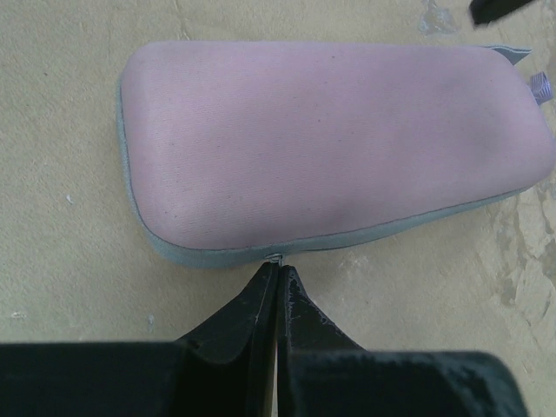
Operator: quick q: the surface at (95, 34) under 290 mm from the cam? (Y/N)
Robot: Y
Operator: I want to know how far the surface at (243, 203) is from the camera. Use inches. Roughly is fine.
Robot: The depth is 5 in.
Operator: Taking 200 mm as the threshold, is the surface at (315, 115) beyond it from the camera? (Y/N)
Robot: N
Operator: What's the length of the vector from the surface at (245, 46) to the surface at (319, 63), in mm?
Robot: 27 mm or so.
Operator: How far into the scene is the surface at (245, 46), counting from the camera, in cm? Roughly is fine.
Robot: Estimated at 13 cm.
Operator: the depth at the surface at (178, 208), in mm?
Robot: The surface at (178, 208) sits about 114 mm away.
